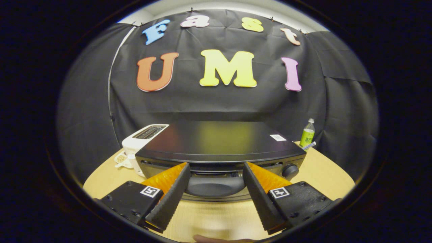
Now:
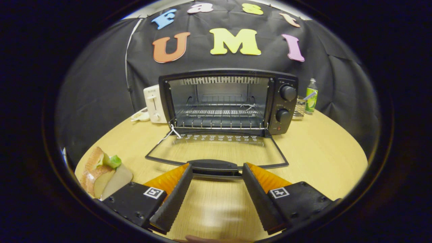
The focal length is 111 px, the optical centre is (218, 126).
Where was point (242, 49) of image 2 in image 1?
[235, 80]
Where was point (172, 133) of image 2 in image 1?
hidden
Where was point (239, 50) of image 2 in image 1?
[233, 81]
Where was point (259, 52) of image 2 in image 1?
[254, 84]
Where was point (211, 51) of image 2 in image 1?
[200, 81]
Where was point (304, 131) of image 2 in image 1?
hidden
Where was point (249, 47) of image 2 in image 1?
[244, 77]
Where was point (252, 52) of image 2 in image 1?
[247, 84]
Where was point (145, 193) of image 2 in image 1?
on the gripper
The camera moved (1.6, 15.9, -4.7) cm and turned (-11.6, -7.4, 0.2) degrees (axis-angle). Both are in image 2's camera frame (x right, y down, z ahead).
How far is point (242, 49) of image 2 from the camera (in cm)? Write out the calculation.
Match in image 1: (235, 80)
Lens distortion: too large to triangulate
Depth by eye ≈ 54.9 cm
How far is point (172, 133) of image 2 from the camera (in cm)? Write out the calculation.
Match in image 1: hidden, so can't triangulate
Depth by eye ≈ 30.3 cm
